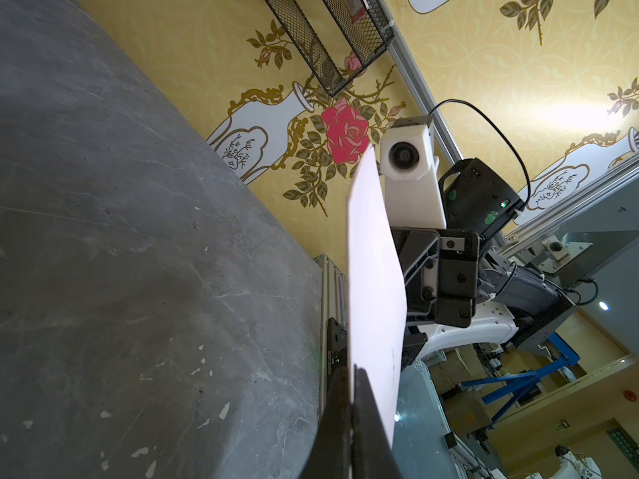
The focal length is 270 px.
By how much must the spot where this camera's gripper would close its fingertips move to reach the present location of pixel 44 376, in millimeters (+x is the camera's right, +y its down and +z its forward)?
(-182, 33, 93)

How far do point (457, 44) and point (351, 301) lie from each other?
65.7 centimetres

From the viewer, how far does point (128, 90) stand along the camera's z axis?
1.407 ft

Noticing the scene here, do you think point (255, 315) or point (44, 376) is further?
point (255, 315)

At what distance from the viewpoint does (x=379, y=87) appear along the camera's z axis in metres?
0.557

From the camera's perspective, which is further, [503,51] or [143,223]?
[503,51]

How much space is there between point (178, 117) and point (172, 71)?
0.410ft

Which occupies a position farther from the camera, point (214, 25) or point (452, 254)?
point (214, 25)

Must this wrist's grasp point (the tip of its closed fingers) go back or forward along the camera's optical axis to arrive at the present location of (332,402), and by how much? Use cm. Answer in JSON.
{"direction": "back", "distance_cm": 1.9}

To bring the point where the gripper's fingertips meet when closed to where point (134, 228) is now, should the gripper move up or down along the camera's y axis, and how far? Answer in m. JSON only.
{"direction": "up", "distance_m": 0.059}

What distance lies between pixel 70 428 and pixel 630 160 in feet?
3.435

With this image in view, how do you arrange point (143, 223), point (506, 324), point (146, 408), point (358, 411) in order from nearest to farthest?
point (358, 411)
point (146, 408)
point (143, 223)
point (506, 324)

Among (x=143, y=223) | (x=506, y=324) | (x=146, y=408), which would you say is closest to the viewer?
(x=146, y=408)

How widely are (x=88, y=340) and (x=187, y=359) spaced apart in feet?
0.254

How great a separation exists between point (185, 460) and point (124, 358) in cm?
8.8

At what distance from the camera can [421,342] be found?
34.4cm

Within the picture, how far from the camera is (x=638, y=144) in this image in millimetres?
577

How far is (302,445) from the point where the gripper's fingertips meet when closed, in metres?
0.282

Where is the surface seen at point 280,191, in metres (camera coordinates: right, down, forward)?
(-0.090, -0.110, 0.656)

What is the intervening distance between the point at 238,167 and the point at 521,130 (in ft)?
2.190

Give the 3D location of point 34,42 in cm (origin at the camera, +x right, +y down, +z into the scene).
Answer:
(-32.4, -21.2, 33.4)

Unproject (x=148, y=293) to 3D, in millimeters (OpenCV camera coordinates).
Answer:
(-161, 48, 274)

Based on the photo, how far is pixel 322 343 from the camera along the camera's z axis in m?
0.470

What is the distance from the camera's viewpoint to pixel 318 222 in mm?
689

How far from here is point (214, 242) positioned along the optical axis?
0.391m

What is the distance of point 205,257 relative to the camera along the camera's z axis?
14.17 inches

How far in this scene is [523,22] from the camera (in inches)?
19.63
